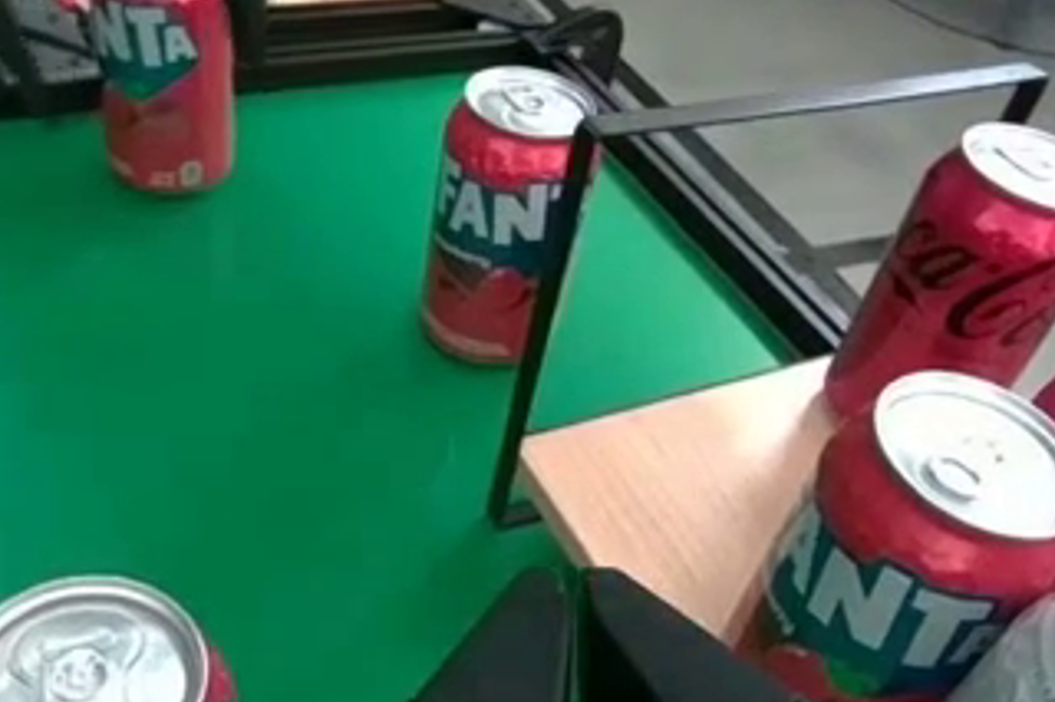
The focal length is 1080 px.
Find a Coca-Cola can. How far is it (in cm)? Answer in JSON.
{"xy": [1003, 232], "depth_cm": 35.5}
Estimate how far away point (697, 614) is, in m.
0.364
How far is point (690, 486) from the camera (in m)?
0.406
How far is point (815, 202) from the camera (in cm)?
225.9
